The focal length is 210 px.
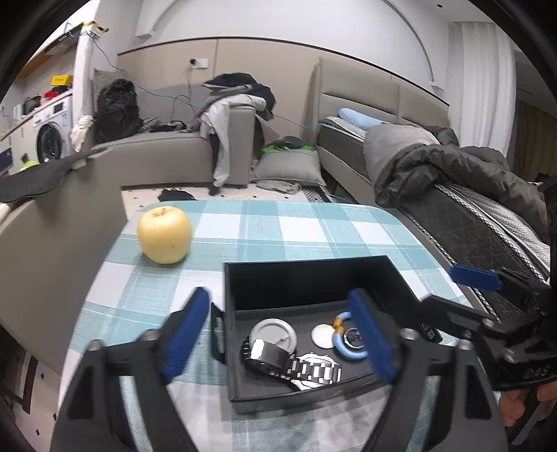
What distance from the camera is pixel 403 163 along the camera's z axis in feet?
2.150

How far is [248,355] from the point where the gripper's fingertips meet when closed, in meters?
0.066

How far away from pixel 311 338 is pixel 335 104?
1856 millimetres

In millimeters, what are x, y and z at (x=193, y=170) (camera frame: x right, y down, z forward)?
(-508, -401, 1179)

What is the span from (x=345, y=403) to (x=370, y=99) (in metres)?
2.128

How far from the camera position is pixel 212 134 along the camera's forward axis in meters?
1.038

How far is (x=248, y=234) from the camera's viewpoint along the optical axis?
345 mm

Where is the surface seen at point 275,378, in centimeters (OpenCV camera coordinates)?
(-0.2, 12.7, 16.3)

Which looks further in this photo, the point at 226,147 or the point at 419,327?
the point at 226,147

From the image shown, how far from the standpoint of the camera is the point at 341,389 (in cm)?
12.2

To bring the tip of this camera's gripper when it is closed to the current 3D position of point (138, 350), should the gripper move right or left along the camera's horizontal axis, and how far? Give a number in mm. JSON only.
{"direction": "left", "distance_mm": 50}

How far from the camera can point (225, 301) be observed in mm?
149

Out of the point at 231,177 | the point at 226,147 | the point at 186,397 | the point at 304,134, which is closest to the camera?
the point at 186,397

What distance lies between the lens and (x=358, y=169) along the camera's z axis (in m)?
1.097

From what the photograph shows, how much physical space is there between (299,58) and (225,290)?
2.008m

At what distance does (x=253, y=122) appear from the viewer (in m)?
1.114

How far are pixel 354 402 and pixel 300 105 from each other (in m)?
1.980

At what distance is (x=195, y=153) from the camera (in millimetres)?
1107

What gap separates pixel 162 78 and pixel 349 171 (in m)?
1.721

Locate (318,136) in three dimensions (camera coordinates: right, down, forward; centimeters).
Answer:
(33.8, -83.8, 162.6)

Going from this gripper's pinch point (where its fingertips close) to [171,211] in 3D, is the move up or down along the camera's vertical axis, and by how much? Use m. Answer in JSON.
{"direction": "up", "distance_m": 0.067}

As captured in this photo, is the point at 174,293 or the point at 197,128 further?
the point at 197,128

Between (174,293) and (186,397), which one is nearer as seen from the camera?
(186,397)

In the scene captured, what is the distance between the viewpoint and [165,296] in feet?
0.732

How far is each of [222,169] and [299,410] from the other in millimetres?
1195

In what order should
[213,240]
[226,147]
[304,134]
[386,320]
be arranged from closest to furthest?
[386,320]
[213,240]
[226,147]
[304,134]

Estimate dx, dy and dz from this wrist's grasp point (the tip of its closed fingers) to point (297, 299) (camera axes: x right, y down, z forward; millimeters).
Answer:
(21, 33, 96)
